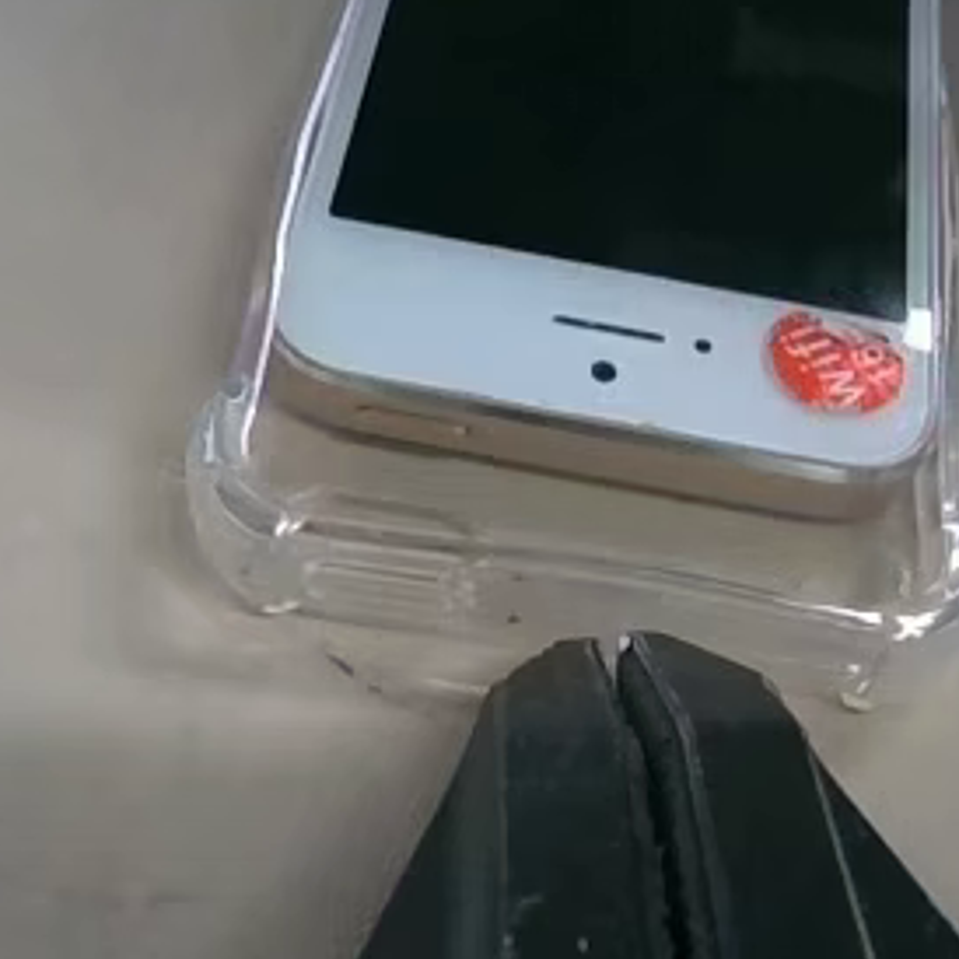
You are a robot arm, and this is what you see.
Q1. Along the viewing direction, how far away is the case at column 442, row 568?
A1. ~10.6 cm

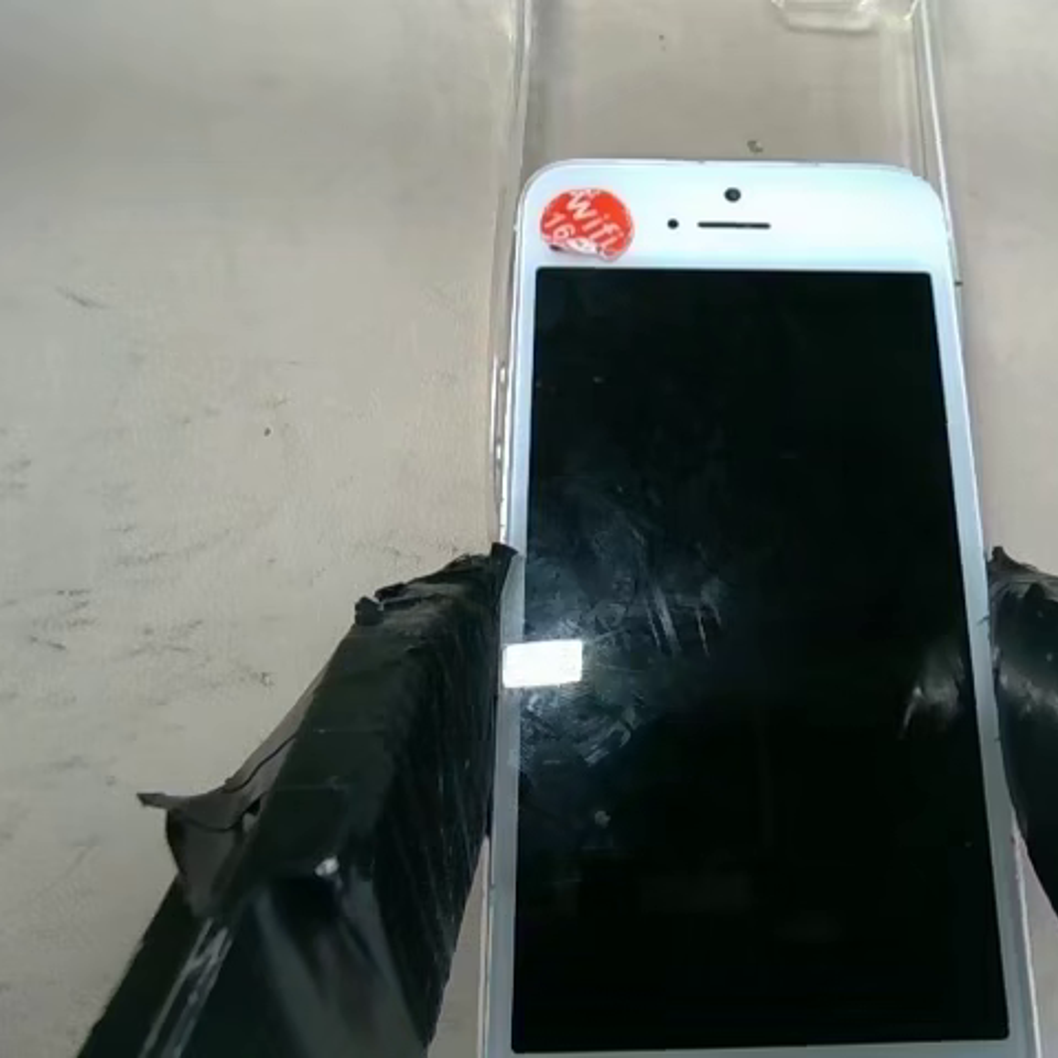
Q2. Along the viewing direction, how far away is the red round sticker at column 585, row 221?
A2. ~11.6 cm

